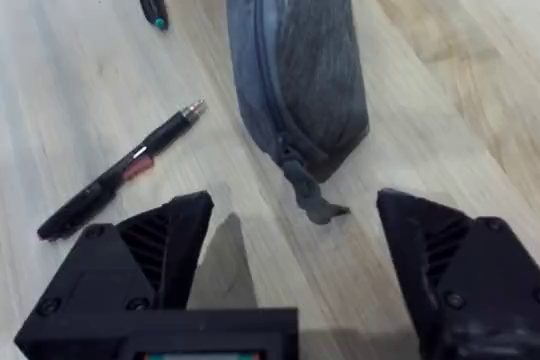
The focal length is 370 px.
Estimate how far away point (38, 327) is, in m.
0.104
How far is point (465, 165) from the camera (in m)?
0.225
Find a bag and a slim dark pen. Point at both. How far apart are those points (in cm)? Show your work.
Bag: at (293, 39), depth ≈ 17.6 cm
Slim dark pen: at (93, 198), depth ≈ 25.1 cm
Gap across the image ≈ 16.0 cm
Depth gap = 25.1 - 17.6 = 7.5 cm
Distance = √(gap across the image² + depth gap²) = √(16.0² + 7.5²) = 17.7 cm
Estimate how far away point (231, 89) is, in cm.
26.8
